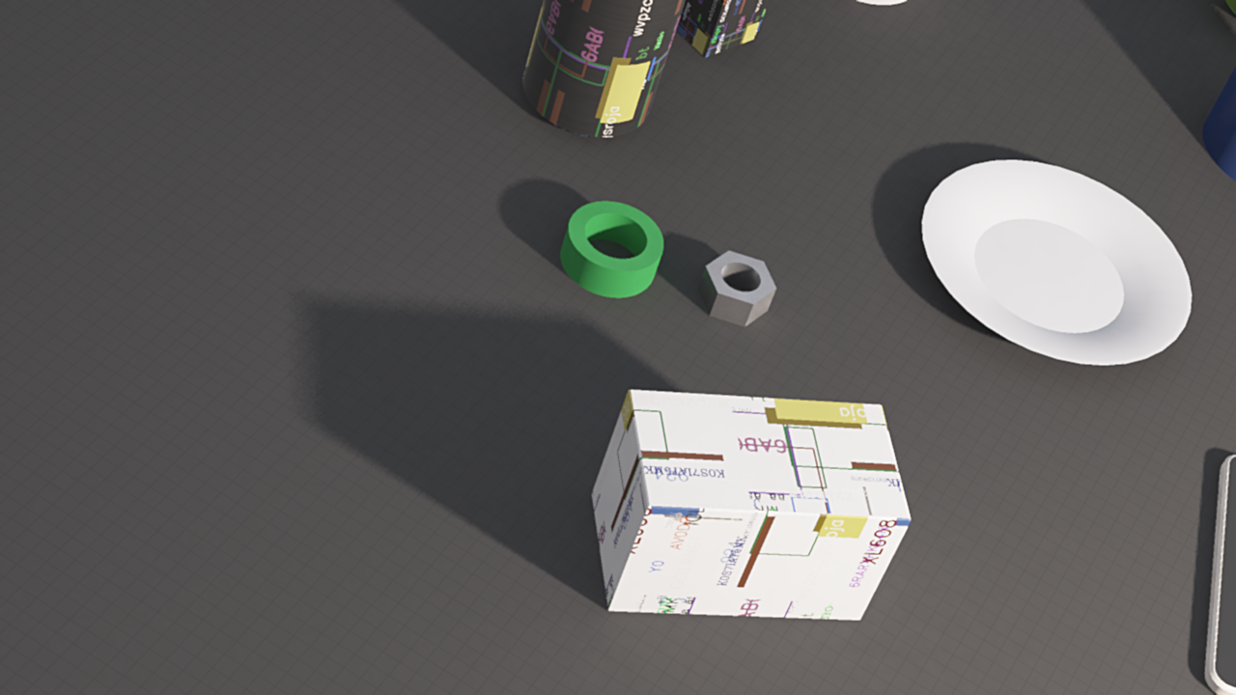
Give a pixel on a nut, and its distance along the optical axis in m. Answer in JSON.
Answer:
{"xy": [742, 278], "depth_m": 1.206}

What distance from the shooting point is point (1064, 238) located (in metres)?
1.289

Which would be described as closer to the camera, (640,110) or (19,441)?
(19,441)

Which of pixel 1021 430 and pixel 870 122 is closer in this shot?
pixel 1021 430

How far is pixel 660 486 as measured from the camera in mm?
1008

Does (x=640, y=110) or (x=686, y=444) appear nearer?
(x=686, y=444)

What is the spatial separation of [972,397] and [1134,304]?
0.125 m

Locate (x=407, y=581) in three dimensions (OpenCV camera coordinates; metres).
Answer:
(-0.091, 0.102, 1.038)

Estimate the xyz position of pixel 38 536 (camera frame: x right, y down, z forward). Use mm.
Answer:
(-245, 80, 1010)

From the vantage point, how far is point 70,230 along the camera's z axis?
1.132 m

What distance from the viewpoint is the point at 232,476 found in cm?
105.5

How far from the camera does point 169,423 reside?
3.501ft

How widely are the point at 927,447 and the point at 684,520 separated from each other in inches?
7.89

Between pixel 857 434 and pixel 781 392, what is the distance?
11.7 cm

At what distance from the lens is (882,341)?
3.965 ft

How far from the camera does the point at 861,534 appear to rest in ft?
3.387

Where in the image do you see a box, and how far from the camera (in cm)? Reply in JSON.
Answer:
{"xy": [746, 506], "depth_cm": 101.2}

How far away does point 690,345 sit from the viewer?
117.5cm

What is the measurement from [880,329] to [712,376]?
103mm
